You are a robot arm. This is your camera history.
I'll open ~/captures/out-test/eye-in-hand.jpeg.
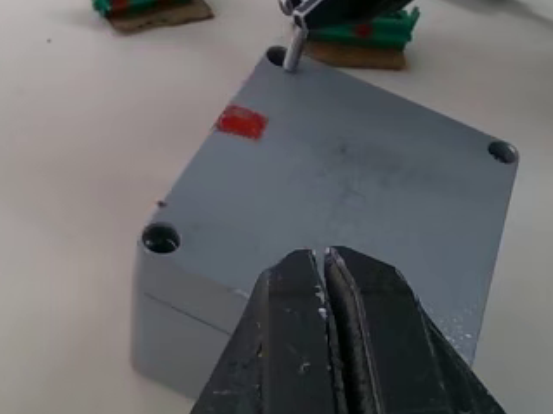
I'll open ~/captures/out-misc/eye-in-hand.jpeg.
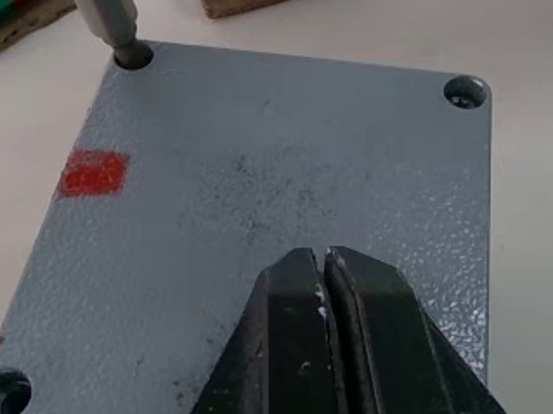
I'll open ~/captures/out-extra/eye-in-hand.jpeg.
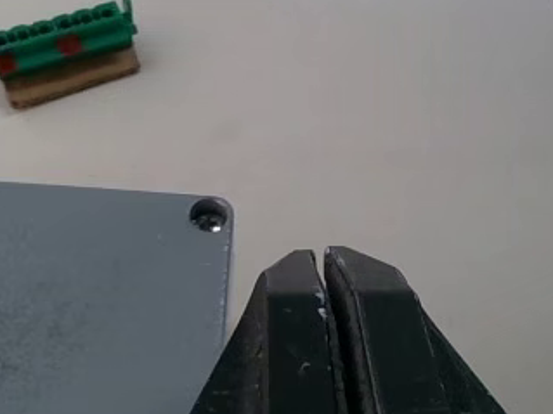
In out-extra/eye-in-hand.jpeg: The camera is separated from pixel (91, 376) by 108 millimetres.
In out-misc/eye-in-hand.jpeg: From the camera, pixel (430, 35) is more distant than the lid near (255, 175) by 88 millimetres.
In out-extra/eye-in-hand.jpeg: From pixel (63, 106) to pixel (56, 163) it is 22 millimetres.
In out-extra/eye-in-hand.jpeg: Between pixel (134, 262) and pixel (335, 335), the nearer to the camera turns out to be pixel (335, 335).
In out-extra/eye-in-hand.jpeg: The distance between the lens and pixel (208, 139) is 205 millimetres.
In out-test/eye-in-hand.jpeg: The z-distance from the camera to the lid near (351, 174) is 154 millimetres.
